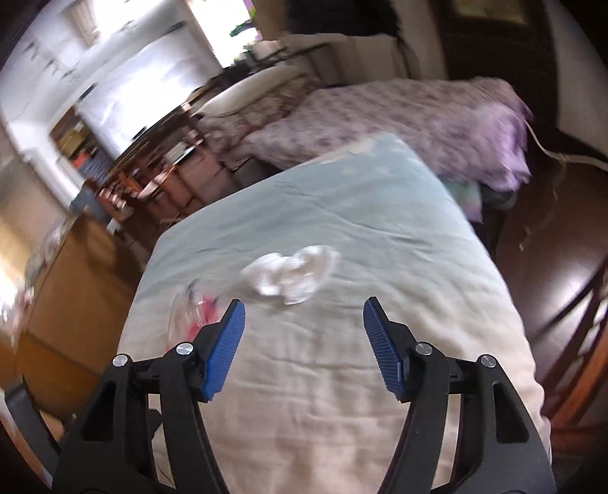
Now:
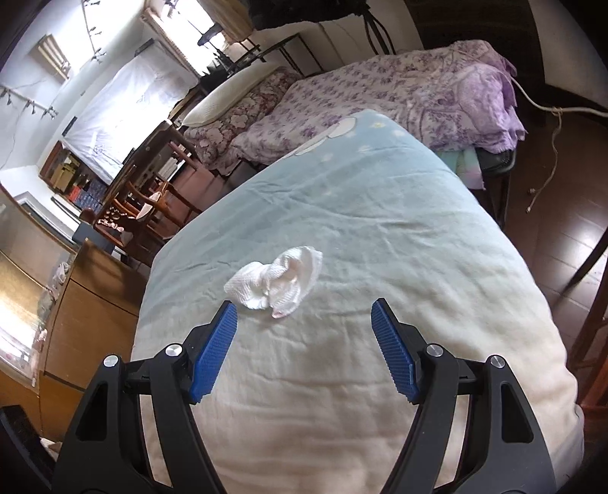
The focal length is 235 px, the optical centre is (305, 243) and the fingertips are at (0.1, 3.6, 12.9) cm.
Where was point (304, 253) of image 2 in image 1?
[321, 251]
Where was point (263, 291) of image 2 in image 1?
[279, 280]
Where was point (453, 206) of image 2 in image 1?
[453, 231]
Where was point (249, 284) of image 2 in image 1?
[266, 272]
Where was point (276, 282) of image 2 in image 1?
[292, 273]
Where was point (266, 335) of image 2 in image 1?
[275, 319]
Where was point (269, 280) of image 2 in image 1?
[286, 271]
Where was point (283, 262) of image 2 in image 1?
[301, 256]
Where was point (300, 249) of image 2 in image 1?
[318, 247]
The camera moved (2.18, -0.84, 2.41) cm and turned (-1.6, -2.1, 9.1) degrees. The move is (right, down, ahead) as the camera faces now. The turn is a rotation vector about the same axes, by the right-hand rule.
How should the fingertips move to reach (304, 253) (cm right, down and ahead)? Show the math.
Match in image 1: (321, 251)
Lens distortion: small
Corrected for the turn = (321, 251) rotated by (1.6, 2.1, -9.1) degrees = (330, 241)
Parallax in x = 330 - 304 = 26 px
Pixels from centre = 330 - 305 = 25 px
Depth = (focal length × move right - pixels from centre × move ahead) / parallax = (235 × 2.18 - 25 × 2.41) / 26 = (512.3 - 60.25) / 26 = 452.05 / 26 = 17.4 cm
Right of the camera = (x - centre x) × depth / focal length = (304 - 305) × 17.4 / 235 = -0.1 cm
Down from the camera = (y - centre y) × depth / focal length = (253 - 243) × 17.4 / 235 = 0.7 cm
Offset = (right, down, depth) - fingertips = (-0.1, 0.7, 17.4) - (0.1, 3.6, 12.9) = (-0.2, -2.9, 4.5) cm
If I closed now, would that point be between the fingertips? no
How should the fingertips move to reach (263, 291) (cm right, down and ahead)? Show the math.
Match in image 1: (279, 280)
Lens distortion: small
Corrected for the turn = (279, 280) rotated by (1.6, 2.1, -9.1) degrees = (293, 276)
Parallax in x = 293 - 263 = 30 px
Pixels from centre = 293 - 305 = -12 px
Depth = (focal length × move right - pixels from centre × move ahead) / parallax = (235 × 2.18 - (-12) × 2.41) / 30 = (512.3 - (-28.92)) / 30 = 541.22 / 30 = 18.0 cm
Right of the camera = (x - centre x) × depth / focal length = (263 - 305) × 18.0 / 235 = -3.2 cm
Down from the camera = (y - centre y) × depth / focal length = (291 - 243) × 18.0 / 235 = 3.7 cm
Offset = (right, down, depth) - fingertips = (-3.2, 3.7, 18.0) - (0.1, 3.6, 12.9) = (-3.3, 0.1, 5.1) cm
If I closed now, would that point be between the fingertips? no
